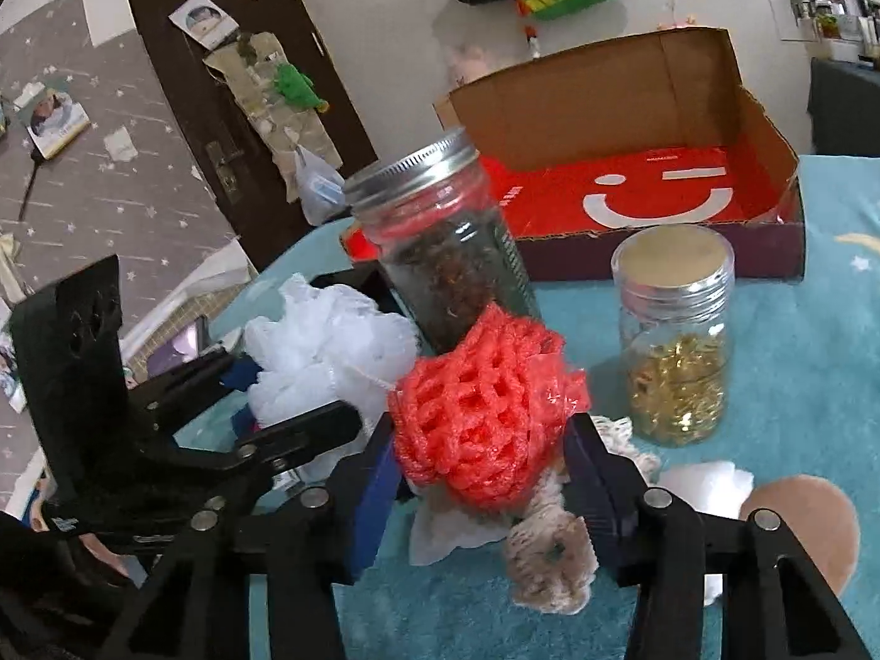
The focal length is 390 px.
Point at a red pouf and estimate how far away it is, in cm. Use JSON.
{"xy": [480, 415], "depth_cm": 10.7}
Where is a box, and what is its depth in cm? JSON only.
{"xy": [662, 105], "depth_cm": 34.4}
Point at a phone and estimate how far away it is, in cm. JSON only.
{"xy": [190, 341], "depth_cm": 44.3}
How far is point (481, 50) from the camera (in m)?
1.150
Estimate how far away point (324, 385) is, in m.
0.145
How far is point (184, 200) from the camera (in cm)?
96.2
